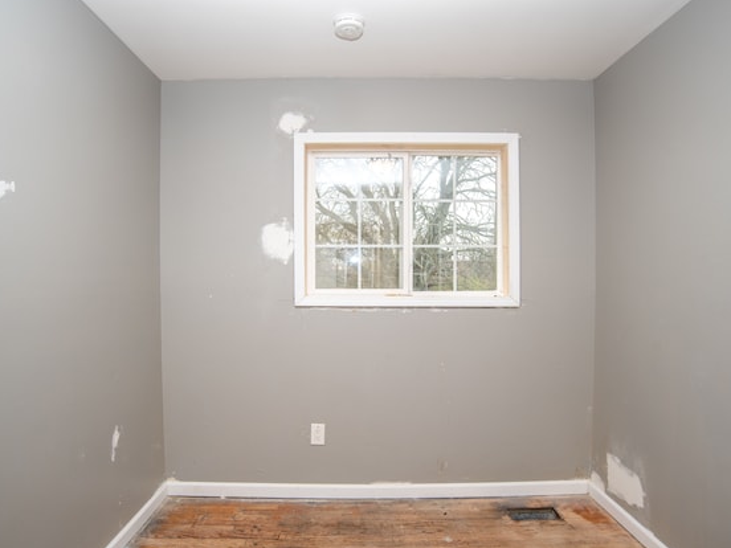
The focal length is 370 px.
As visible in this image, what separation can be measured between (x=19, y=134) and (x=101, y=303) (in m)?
0.72

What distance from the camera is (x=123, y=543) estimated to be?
1.77m

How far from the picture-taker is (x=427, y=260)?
7.41 feet

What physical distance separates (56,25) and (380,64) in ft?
4.54

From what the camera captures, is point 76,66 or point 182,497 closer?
point 76,66

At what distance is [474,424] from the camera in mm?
2144

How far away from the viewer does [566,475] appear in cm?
215

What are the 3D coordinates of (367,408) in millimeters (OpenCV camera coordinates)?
(13, 781, 2158)

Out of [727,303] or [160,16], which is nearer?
[727,303]

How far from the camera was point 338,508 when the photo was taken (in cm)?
204

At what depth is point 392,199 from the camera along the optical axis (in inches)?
88.7

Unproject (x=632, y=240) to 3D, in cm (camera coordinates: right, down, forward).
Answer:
(135, -17, 184)

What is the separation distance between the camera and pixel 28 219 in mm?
1315

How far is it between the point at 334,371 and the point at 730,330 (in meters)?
1.77

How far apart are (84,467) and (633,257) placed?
2682 mm

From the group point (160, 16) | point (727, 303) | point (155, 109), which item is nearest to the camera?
point (727, 303)

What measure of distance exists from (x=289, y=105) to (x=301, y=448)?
6.49 feet

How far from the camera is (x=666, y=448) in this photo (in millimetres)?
1632

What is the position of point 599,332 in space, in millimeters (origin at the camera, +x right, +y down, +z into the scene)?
(1339, 337, 2093)

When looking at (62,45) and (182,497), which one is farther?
(182,497)

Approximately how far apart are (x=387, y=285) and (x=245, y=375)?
98 centimetres

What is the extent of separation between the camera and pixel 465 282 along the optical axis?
2.26 meters

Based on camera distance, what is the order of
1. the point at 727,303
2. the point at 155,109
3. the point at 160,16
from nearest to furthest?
the point at 727,303, the point at 160,16, the point at 155,109
